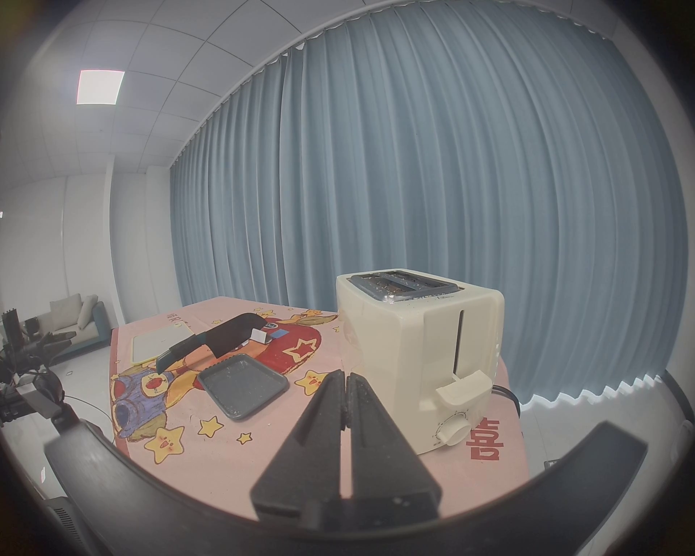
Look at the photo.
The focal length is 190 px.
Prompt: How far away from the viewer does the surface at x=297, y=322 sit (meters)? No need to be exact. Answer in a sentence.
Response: The depth of the surface at x=297, y=322 is 0.53 meters.

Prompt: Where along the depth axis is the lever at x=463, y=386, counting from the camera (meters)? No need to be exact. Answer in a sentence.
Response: From where the picture was taken, the lever at x=463, y=386 is about 0.12 meters away.

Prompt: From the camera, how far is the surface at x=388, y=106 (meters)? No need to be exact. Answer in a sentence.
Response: The surface at x=388, y=106 appears at a camera distance of 0.80 meters.

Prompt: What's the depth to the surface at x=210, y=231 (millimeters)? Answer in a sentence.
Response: Looking through the camera, the surface at x=210, y=231 is about 1802 millimeters away.

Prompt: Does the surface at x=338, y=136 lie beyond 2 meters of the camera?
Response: no

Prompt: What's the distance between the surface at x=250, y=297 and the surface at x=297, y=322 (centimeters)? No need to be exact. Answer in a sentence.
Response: Measured point to point, the surface at x=250, y=297 and the surface at x=297, y=322 are 134 centimeters apart.

